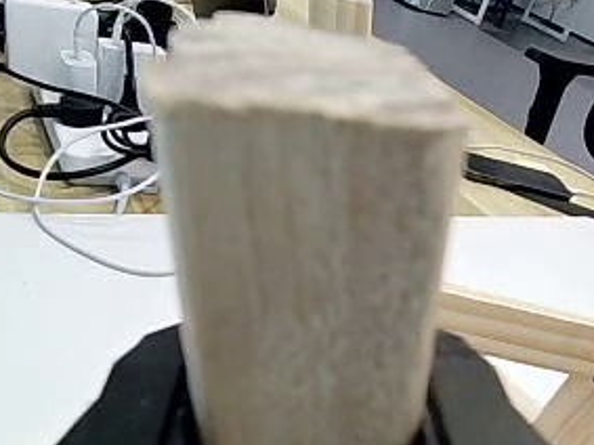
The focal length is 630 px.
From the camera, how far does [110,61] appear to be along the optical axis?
588 millimetres

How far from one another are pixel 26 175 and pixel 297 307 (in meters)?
0.52

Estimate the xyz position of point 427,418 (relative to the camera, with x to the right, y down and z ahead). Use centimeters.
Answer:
(1.4, 2.1, 6.5)

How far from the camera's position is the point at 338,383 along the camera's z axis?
2.43 inches

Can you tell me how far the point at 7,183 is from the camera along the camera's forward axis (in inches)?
20.17

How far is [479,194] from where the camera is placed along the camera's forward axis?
770 millimetres

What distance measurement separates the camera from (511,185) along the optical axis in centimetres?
80.5

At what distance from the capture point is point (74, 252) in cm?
45.2

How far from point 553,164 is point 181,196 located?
3.157 ft

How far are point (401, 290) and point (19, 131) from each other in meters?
0.59

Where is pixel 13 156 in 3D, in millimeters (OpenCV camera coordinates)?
(-237, -53, 550)

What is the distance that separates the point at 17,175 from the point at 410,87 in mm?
521

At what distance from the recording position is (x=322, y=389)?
0.204 feet

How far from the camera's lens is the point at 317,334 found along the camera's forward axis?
6.0 cm

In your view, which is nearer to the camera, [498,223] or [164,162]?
[164,162]

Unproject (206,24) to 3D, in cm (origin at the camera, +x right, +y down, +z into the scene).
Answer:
(-0.9, -2.0, 7.0)

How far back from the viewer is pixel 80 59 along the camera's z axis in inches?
22.98

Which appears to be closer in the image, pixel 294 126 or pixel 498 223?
pixel 294 126

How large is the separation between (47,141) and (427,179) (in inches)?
22.91

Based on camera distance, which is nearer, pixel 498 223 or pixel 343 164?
pixel 343 164

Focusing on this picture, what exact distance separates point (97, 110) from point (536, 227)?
46.8cm
